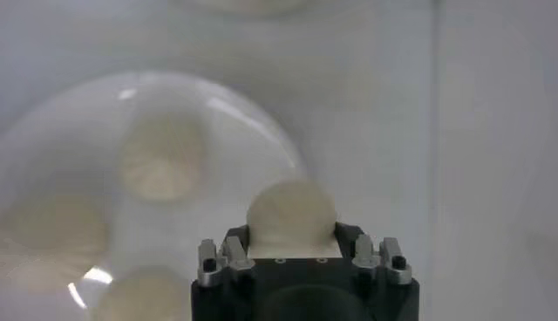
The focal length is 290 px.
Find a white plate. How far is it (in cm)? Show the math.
Position in the image: (61, 145)
Edges: (95, 81), (160, 263)
Size in pixels = √((160 - 95)² + (263 - 81)²) = 193 px
Physical size ≈ 18.5 cm
Depth = focal length · physical size / size in pixels = 290 · 18.5 / 193 = 27.8 cm
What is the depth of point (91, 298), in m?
0.269
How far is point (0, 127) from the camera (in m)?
0.254
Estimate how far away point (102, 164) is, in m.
0.274
